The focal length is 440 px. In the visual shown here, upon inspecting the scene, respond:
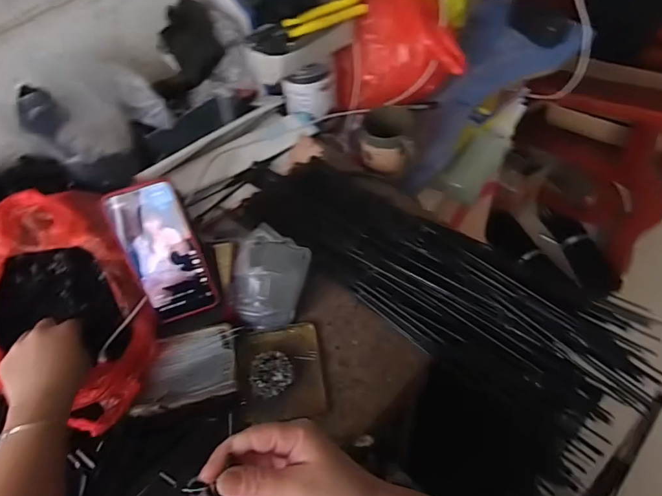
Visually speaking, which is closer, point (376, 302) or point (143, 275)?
point (143, 275)

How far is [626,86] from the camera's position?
1.313 metres

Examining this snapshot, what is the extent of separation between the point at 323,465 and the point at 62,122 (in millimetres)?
574

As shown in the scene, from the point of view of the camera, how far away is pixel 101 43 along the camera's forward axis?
679 millimetres

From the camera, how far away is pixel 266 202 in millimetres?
670

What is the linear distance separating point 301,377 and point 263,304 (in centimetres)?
9.9

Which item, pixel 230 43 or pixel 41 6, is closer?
pixel 41 6

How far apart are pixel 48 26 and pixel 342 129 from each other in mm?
485

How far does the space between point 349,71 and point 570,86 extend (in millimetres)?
589

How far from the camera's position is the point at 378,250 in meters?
0.600

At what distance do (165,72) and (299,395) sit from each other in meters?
0.608

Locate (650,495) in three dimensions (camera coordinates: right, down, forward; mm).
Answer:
(794, 614, 1083)

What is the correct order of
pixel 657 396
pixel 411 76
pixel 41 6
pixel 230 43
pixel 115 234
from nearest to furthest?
pixel 115 234 → pixel 41 6 → pixel 230 43 → pixel 411 76 → pixel 657 396

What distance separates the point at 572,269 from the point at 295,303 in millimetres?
1215

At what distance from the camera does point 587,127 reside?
1.309m

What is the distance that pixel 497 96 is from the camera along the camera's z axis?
955 millimetres

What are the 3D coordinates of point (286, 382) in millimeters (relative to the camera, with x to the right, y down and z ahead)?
(-53, 161, 523)

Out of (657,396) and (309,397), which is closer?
(309,397)

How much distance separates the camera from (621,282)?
131.7 centimetres

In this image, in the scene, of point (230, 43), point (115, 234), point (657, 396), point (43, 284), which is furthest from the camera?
point (657, 396)

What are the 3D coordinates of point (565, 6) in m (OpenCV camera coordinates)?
(0.516, -0.534, 0.958)

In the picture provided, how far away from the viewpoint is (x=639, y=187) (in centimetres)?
124.1

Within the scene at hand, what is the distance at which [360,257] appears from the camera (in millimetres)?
599
